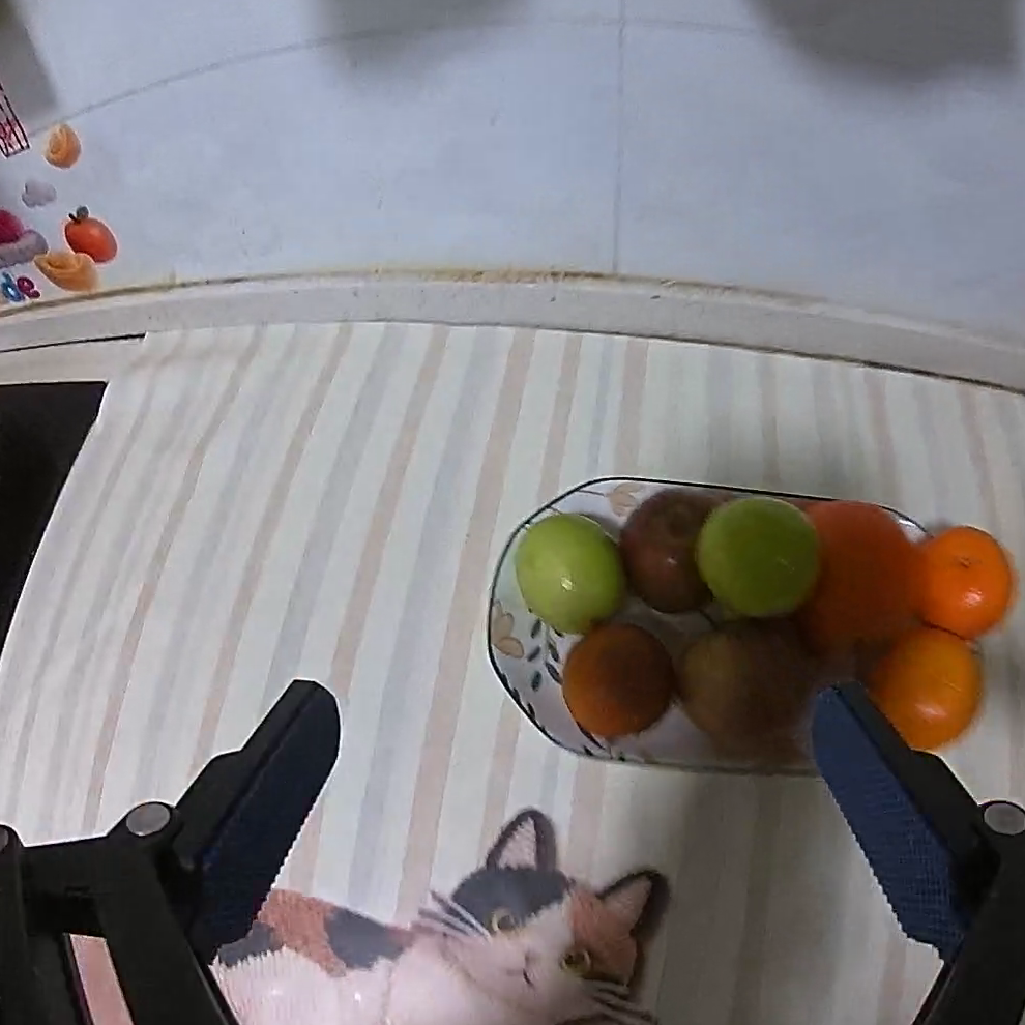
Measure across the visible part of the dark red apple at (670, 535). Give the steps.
Actual span ≈ 6.1 cm
Edge pixels: (655, 608), (681, 489)
Span in the image = √((681 − 655)² + (608 − 489)²) = 122 px
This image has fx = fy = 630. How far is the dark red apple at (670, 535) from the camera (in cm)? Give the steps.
Depth = focal length × actual span / span in the image = 630 × 6.1 / 122 = 31.5 cm
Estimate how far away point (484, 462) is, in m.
0.399
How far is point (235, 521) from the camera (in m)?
0.382
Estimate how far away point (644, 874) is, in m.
0.280
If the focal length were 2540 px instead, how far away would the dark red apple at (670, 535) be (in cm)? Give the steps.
Depth = focal length × actual span / span in the image = 2540 × 6.1 / 122 = 127.0 cm
